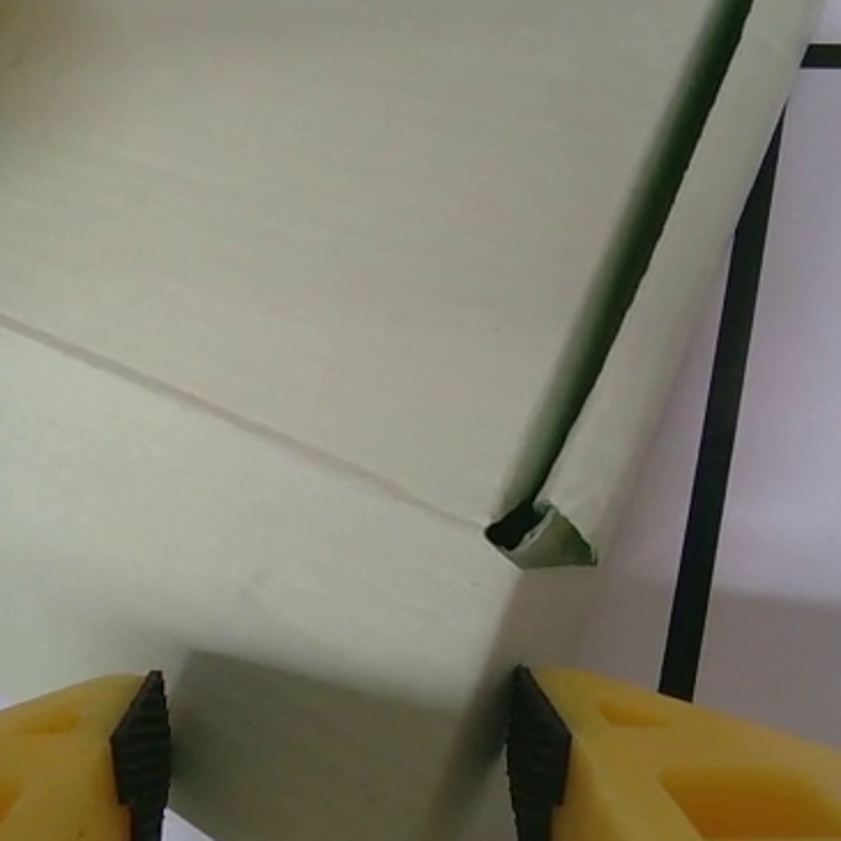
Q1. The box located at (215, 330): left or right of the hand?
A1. left

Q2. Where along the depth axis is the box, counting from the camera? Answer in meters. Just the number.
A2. 0.100

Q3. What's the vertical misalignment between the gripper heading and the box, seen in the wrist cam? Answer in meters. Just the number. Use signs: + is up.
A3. 0.033

